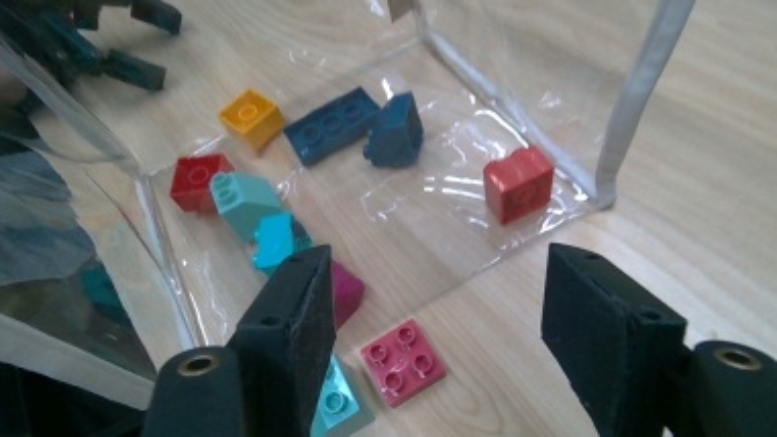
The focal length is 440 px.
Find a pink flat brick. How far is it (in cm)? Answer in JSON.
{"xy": [406, 362], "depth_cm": 21.4}
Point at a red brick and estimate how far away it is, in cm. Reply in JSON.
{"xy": [521, 182], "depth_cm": 22.5}
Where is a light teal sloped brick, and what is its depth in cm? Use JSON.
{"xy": [335, 401], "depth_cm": 19.2}
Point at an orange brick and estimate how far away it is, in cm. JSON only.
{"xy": [249, 115], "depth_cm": 30.6}
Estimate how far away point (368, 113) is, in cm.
29.8
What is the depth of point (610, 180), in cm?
22.9
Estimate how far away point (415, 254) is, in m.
0.252
